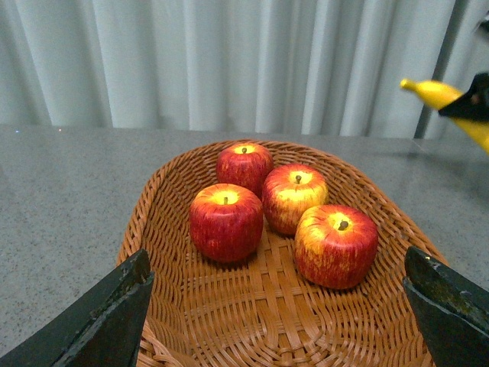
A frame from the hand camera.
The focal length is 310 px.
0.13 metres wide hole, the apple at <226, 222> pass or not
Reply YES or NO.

YES

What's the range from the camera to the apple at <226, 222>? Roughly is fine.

about 0.26 metres

